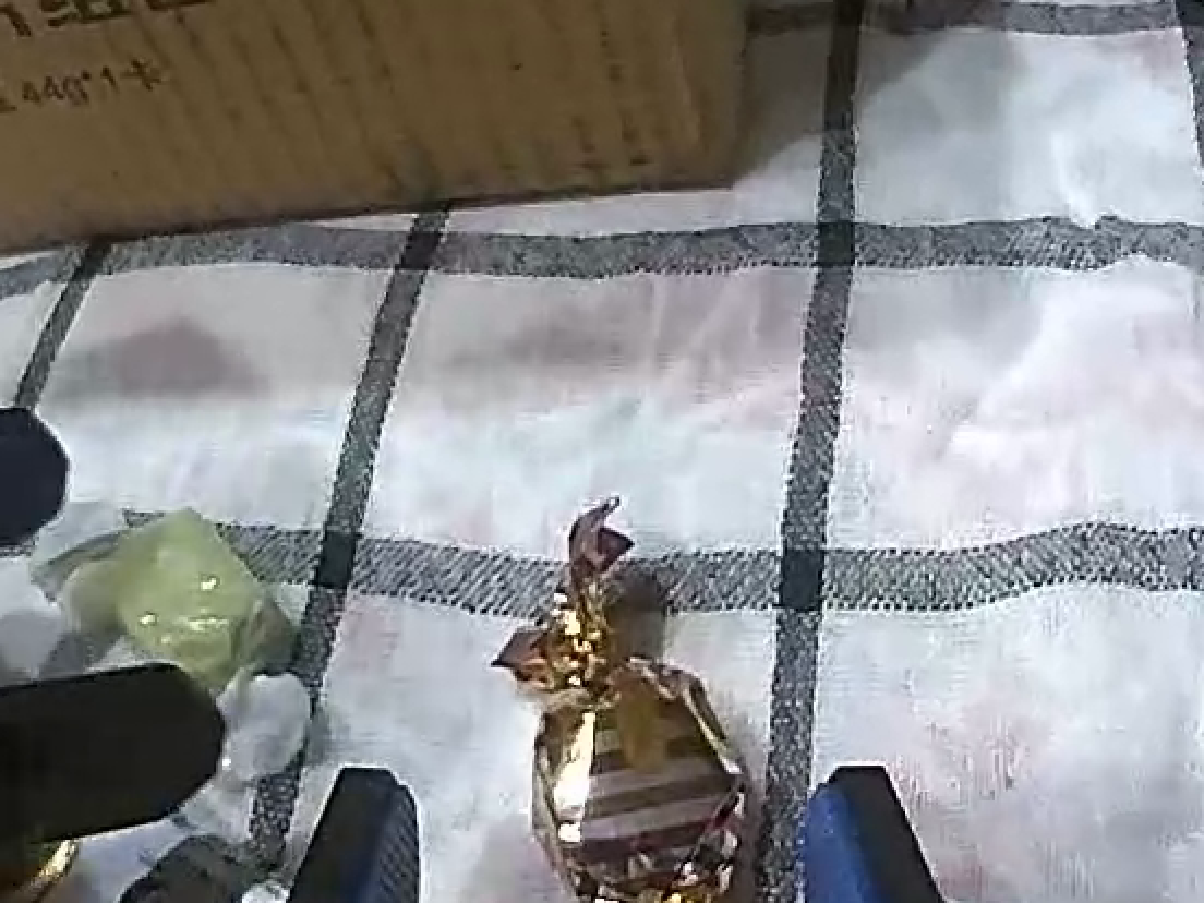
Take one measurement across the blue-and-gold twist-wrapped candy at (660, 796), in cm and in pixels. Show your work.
Actual size ~ 2.1 cm
Endpoints: (549, 852), (736, 759)
Size in pixels = sqrt((736 - 549)**2 + (852 - 759)**2) = 209 px
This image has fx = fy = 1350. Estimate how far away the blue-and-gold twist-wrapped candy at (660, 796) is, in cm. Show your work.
Distance = focal length * actual size / size in pixels = 1350 * 2.1 / 209 = 13.6 cm
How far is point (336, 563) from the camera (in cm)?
17.1
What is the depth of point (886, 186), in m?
0.191
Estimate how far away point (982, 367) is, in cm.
17.0
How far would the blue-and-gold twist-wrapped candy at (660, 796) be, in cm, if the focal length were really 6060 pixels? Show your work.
Distance = focal length * actual size / size in pixels = 6060 * 2.1 / 209 = 60.9 cm
